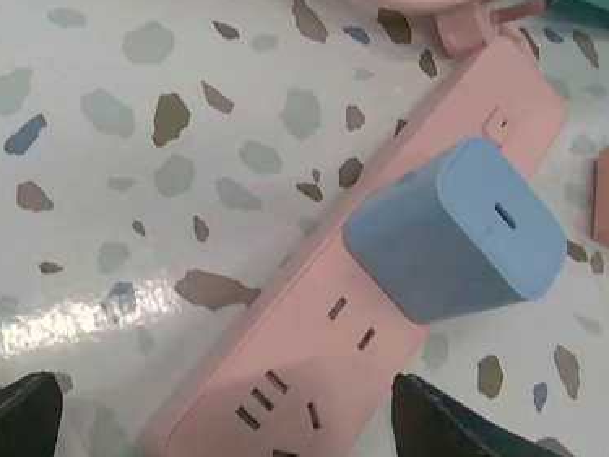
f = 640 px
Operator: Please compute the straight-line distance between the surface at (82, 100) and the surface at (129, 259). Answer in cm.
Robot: The distance is about 5.3 cm.
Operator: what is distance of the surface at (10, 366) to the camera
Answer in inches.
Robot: Estimated at 6.5 in.
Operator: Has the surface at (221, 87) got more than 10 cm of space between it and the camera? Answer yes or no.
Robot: yes
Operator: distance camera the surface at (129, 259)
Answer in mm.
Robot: Depth: 188 mm.
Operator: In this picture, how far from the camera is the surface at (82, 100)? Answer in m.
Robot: Roughly 0.198 m.
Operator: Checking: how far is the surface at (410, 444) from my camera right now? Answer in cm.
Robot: Around 13.0 cm.
